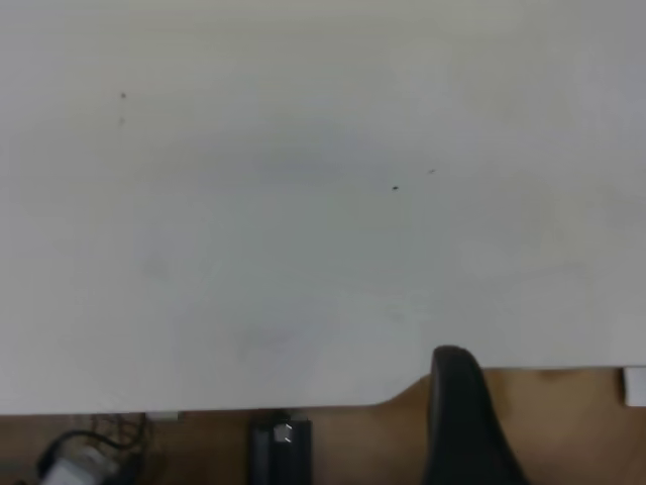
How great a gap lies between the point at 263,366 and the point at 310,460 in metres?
0.069

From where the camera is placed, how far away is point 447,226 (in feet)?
1.508

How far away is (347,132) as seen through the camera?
0.469 metres

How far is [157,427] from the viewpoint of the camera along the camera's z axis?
412 millimetres

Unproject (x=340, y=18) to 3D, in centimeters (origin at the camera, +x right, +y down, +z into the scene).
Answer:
(0.8, -18.2, 49.0)

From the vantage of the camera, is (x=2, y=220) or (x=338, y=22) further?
(x=338, y=22)

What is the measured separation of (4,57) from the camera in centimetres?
45.4

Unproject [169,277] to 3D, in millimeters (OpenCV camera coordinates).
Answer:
(-112, 19, 430)

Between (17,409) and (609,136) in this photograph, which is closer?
(17,409)

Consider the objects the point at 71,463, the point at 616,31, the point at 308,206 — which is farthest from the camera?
the point at 616,31

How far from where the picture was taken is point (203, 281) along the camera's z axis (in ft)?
1.416

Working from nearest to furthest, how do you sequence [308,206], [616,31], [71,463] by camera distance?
1. [71,463]
2. [308,206]
3. [616,31]

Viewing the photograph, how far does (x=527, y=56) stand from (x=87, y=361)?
15.83 inches

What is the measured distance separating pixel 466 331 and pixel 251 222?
0.567 ft

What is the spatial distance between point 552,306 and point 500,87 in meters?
0.176

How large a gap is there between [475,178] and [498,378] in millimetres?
149

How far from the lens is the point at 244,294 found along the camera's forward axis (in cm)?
43.3

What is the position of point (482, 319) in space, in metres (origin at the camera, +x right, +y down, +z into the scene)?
(0.110, 0.050, 0.446)

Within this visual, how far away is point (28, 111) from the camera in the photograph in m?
0.446

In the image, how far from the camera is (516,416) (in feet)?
1.421

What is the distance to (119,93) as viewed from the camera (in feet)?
1.498

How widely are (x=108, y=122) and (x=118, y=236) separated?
86 mm

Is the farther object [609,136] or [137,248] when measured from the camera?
[609,136]
